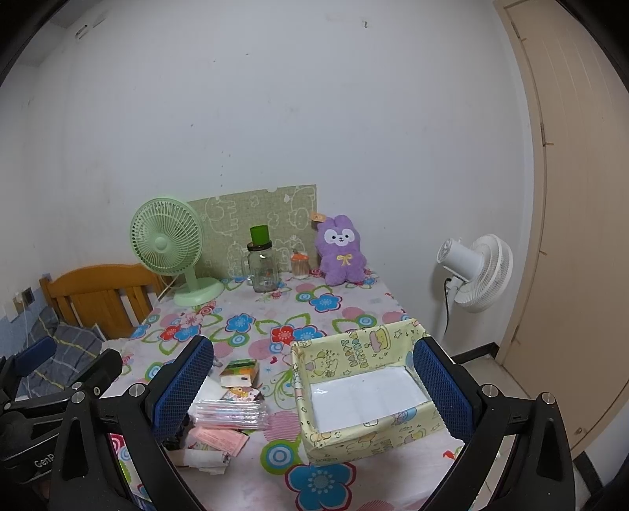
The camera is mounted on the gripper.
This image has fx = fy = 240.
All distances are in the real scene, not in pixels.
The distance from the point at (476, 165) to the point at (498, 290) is 0.503 meters.
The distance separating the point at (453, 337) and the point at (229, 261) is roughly 1.096 meters.
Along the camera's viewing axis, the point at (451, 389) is 0.069 meters out.
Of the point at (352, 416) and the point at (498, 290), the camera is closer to the point at (352, 416).
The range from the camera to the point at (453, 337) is 1.053 meters.
